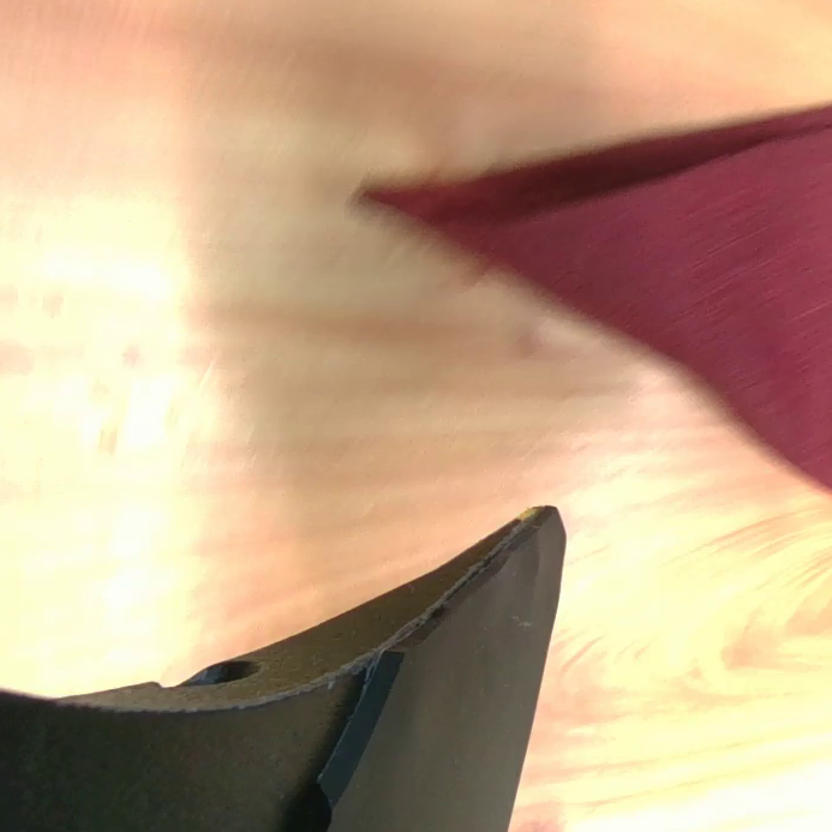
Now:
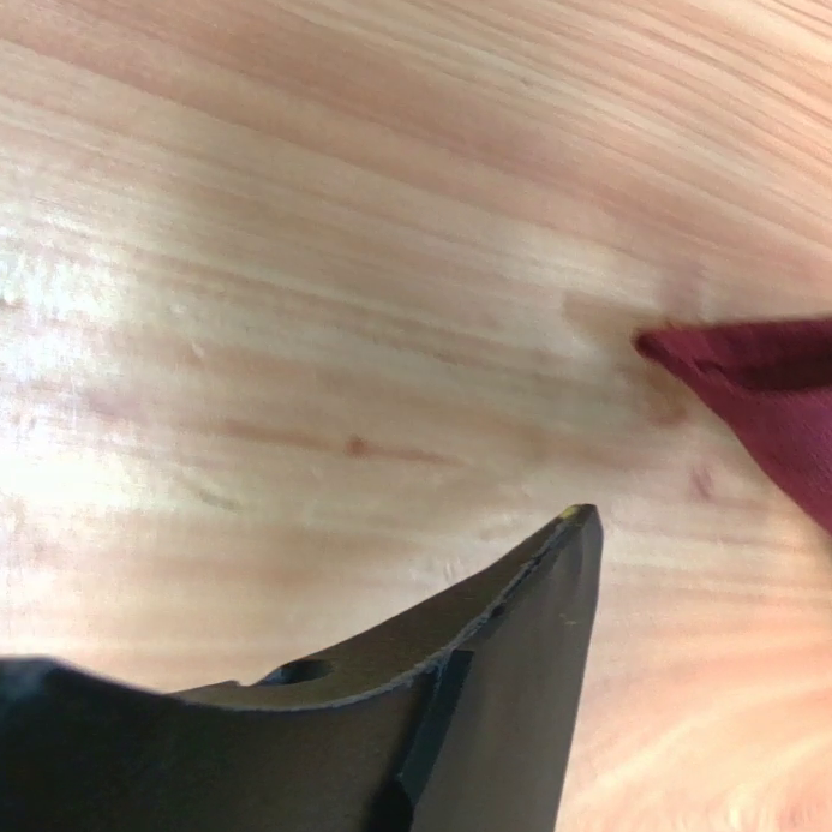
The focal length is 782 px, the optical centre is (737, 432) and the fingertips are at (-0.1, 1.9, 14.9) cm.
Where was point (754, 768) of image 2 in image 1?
[684, 612]
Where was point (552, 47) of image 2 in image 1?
out of view
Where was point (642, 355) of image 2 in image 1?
[411, 220]
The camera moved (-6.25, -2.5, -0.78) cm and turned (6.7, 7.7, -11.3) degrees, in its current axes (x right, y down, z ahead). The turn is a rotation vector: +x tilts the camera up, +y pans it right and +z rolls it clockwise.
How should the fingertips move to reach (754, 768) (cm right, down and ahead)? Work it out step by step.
Match in image 1: (684, 612)
Lens distortion: small
Corrected for the turn = (684, 612) rotated by (-6.7, -7.7, 11.3) degrees = (528, 690)
Shift in x = 528 - 754 = -226 px
Pixels from centre = 528 - 737 = -209 px
Depth = (focal length * move right - pixels from centre * move ahead) / shift = (782 * (-6.25) - (-209) * (-0.78)) / (-226) = (-4887.5 - 163.02) / (-226) = -5050.52 / (-226) = 22.3 cm
Right of the camera = (x - centre x) * depth / focal length = (754 - 737) * 22.3 / 782 = 0.5 cm
Down from the camera = (y - centre y) * depth / focal length = (768 - 432) * 22.3 / 782 = 9.6 cm
From the fingertips = (right, down, depth) - fingertips = (0.5, 9.6, 22.3) - (-0.1, 1.9, 14.9) = (0.6, 7.7, 7.4) cm
Between the fingers? no
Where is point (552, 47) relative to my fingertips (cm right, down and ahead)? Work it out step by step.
Match in image 1: out of view, so can't triangulate
Estimated depth: about 14.6 cm
Right of the camera = (x - centre x) * depth / focal length = (552 - 737) * 14.6 / 782 = -3.5 cm
Down from the camera = (y - centre y) * depth / focal length = (47 - 432) * 14.6 / 782 = -7.2 cm
From the fingertips = (right, down, depth) - fingertips = (-3.5, -7.2, 14.6) - (-0.1, 1.9, 14.9) = (-3.4, -9.1, -0.3) cm
Between the fingers? no
